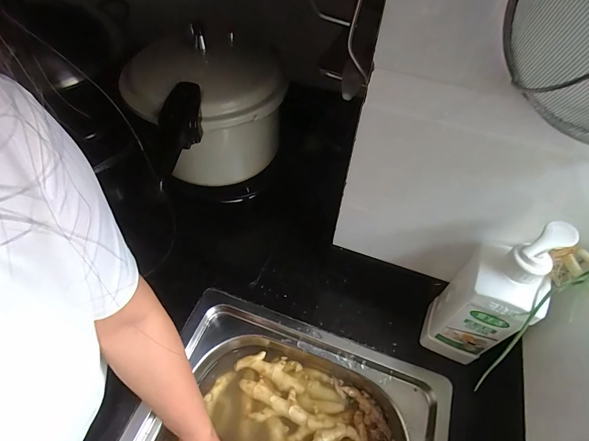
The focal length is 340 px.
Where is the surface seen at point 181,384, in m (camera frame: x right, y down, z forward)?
(-0.140, 0.204, 0.422)

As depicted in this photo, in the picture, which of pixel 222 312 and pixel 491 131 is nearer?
pixel 491 131

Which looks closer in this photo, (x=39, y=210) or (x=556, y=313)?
(x=39, y=210)

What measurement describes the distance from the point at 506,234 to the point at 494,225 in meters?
0.02

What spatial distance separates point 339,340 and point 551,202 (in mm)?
342

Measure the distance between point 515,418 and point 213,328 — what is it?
50.6cm

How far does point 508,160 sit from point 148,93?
1.573ft

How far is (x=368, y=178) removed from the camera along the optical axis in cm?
43.5

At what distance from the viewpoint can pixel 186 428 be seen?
1.413ft

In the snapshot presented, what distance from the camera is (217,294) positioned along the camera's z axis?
1.911ft

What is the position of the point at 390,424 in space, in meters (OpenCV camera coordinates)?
(0.151, 0.320, 0.532)

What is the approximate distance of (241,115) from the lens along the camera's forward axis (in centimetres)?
50.4

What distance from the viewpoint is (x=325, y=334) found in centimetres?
54.7

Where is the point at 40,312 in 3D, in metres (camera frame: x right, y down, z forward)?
(-0.196, 0.071, 0.263)

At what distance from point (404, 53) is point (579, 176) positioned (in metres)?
0.21

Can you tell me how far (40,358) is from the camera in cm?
28.9

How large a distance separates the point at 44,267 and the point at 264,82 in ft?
1.60

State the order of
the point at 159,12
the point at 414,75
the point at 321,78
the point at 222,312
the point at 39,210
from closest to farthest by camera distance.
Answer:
the point at 39,210
the point at 414,75
the point at 321,78
the point at 222,312
the point at 159,12

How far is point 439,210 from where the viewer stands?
0.43m

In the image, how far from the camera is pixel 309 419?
532 millimetres

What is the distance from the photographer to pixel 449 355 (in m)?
0.52

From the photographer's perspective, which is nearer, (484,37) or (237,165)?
(484,37)

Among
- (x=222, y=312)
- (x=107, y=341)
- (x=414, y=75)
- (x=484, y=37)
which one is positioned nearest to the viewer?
(x=484, y=37)
